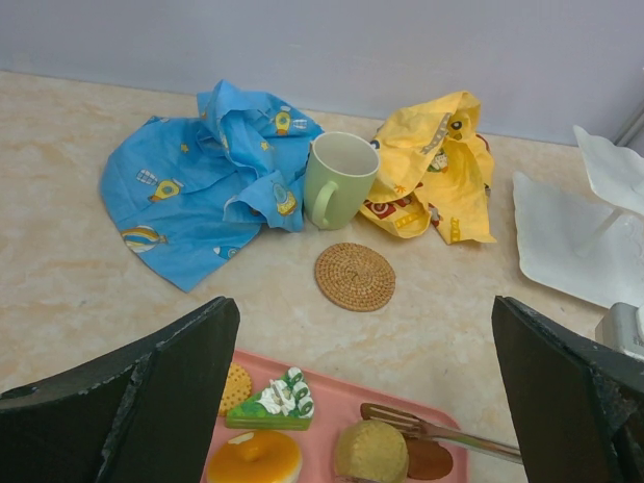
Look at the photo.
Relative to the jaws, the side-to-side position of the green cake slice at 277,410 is 0.07 m left.
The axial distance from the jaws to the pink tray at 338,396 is 0.09 m.
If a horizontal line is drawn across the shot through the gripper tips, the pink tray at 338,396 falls below it.
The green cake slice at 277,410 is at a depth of 0.37 m.
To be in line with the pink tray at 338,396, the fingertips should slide 0.02 m left.
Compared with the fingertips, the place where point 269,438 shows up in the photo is lower.
